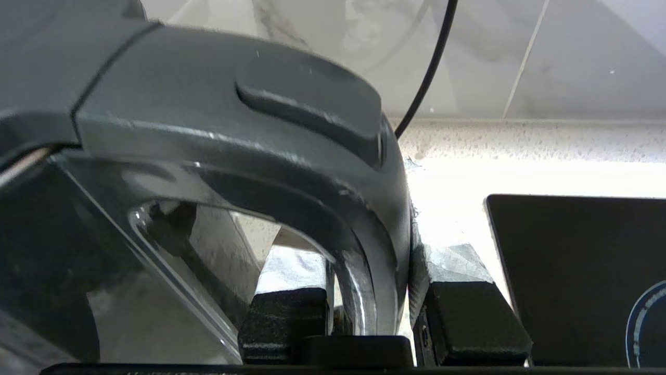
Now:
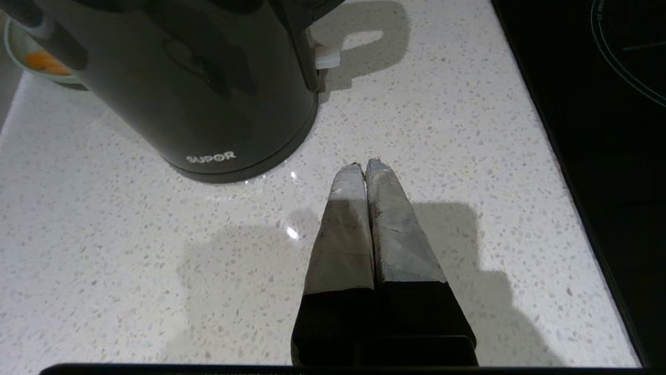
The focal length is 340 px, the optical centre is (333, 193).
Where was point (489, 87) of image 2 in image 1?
out of view
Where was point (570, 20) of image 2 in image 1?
[606, 347]
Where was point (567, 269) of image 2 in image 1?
out of view
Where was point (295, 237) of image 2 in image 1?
out of view
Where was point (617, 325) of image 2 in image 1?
out of view
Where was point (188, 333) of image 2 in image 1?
out of view
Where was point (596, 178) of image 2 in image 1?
out of view
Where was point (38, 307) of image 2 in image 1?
out of view
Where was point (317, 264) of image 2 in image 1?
on the gripper
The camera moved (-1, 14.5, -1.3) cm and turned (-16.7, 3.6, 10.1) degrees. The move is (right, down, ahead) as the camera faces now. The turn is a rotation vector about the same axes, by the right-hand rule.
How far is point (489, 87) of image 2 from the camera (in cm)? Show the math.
Match in image 1: out of view, so can't triangulate
Depth by eye: about 26.3 cm
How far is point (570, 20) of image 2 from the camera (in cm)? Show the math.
Match in image 1: (606, 347)
Lens distortion: small
With the camera's turn undone = (606, 347) rotated by (16.7, -3.6, -10.1) degrees = (569, 193)
Disparity in y = 193 - 20 = 173 px
Pixels from centre = 193 - 193 = 0 px
Depth = (focal length * move down - pixels from centre * move ahead) / disparity = (340 * 14.5 - 0 * (-1.3)) / 173 = (4930 - 0) / 173 = 4930 / 173 = 28.5 cm
